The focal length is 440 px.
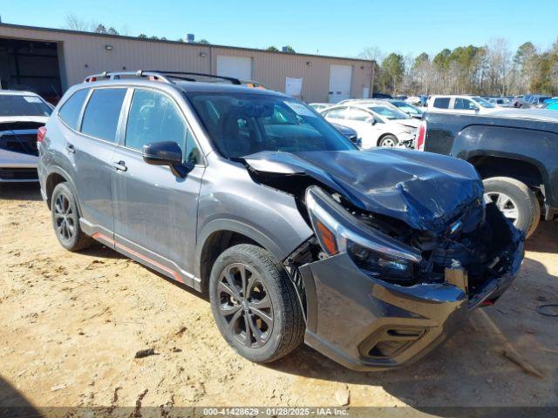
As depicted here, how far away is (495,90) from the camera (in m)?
62.8

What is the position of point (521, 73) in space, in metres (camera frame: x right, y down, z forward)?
(32.41, -18.09, 58.06)

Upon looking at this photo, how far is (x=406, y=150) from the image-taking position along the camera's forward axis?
145 inches

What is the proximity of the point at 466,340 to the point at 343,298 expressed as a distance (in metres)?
1.54

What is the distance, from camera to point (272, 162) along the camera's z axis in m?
2.61

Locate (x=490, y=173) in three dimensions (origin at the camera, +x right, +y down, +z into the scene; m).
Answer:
(2.62, -0.44, 5.38)

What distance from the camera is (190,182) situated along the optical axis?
308 centimetres

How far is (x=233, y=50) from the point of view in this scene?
93.8ft

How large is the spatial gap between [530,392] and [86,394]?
2.71 m

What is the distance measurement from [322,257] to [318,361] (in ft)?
3.17

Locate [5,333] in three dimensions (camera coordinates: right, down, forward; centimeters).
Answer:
(-203, 92, 324)

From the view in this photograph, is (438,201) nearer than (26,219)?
Yes

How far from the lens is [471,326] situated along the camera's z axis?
3.41 meters

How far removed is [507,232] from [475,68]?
232ft

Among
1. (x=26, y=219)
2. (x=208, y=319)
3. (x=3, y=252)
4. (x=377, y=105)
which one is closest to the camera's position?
(x=208, y=319)

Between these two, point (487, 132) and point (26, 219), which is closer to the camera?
point (487, 132)

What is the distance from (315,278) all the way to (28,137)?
7243 mm

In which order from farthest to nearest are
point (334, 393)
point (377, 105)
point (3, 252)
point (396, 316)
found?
point (377, 105) > point (3, 252) > point (334, 393) > point (396, 316)

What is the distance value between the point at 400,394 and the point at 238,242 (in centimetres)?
142

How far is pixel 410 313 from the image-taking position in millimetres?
2191

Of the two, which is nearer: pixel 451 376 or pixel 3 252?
pixel 451 376

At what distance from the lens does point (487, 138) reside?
497 cm

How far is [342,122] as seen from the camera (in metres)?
14.0
